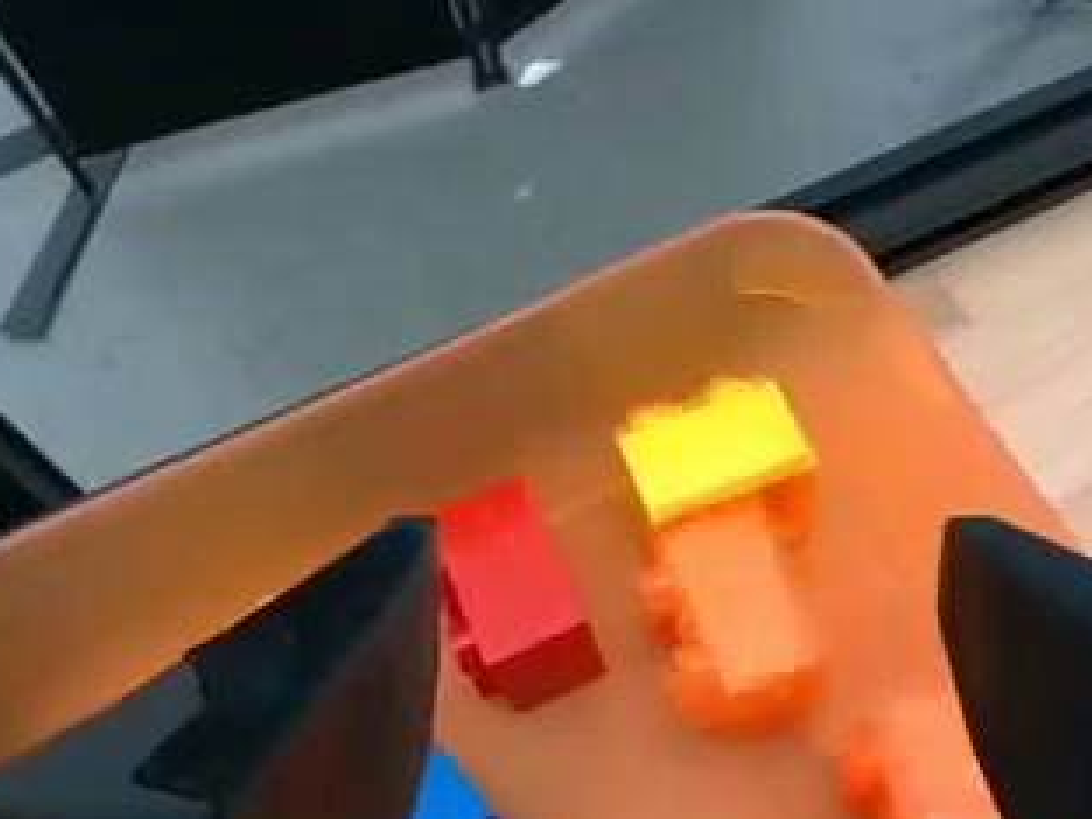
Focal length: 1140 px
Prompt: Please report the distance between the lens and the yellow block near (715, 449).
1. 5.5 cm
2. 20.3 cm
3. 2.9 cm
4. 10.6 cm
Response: 2

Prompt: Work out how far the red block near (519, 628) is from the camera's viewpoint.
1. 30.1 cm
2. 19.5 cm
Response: 2

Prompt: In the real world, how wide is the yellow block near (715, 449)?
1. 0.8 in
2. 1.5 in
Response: 1

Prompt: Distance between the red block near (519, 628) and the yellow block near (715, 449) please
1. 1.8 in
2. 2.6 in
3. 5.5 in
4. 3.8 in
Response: 1

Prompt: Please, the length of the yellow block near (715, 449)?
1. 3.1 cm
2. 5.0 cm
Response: 1

